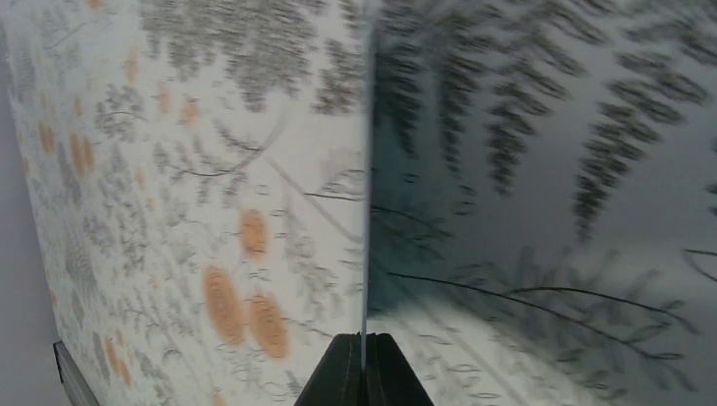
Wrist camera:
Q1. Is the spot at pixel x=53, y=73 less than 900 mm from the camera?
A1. Yes

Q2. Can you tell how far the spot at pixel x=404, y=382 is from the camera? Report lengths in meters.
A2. 0.067 m

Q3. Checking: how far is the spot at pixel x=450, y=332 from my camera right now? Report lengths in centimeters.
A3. 10.6 cm

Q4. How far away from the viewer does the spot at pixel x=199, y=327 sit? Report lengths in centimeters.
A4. 23.0 cm

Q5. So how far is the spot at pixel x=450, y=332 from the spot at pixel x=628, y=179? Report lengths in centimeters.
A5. 5.5 cm

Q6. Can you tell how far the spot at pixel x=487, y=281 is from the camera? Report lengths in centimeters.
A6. 9.5 cm

